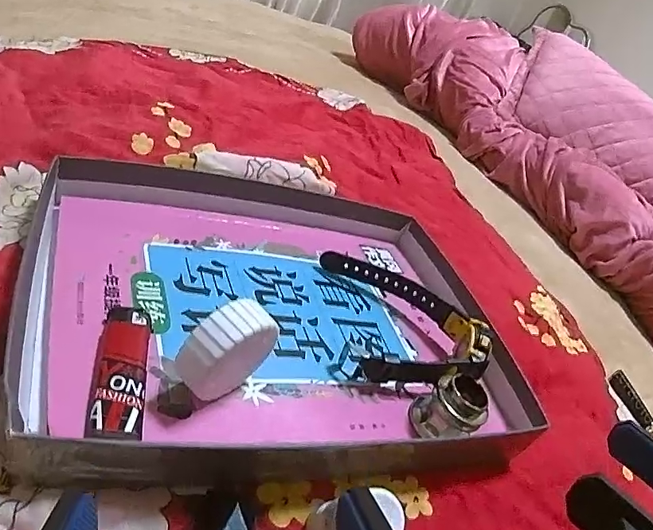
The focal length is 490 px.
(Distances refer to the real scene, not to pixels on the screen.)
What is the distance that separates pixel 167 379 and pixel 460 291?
245 mm

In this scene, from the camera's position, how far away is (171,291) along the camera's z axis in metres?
0.277

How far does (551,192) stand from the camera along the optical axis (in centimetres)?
82.4

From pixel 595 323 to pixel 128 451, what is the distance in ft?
2.069

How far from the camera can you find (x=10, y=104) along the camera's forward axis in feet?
1.266

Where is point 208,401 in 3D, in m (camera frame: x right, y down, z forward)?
(-0.057, 0.066, 0.224)

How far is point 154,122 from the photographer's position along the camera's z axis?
1.392 feet

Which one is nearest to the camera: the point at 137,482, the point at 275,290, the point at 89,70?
the point at 137,482

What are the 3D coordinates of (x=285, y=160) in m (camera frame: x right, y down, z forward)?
(-0.038, -0.106, 0.486)

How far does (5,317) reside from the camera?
207 mm

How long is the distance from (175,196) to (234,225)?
0.049m

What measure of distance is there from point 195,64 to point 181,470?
1.974ft

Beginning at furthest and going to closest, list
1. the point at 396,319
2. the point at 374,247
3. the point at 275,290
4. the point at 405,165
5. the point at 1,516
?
1. the point at 405,165
2. the point at 374,247
3. the point at 396,319
4. the point at 275,290
5. the point at 1,516

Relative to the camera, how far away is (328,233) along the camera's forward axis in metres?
0.413

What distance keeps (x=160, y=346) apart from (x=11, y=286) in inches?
3.58

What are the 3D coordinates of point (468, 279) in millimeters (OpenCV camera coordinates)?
(143, 10, 479)

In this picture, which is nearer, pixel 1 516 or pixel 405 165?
pixel 1 516

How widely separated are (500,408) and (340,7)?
2.923m

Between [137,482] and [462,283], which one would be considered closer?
[137,482]

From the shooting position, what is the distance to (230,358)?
0.671 ft

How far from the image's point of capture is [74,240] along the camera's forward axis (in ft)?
0.907

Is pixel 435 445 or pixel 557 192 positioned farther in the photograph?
pixel 557 192

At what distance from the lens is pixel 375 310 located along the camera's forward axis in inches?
13.79
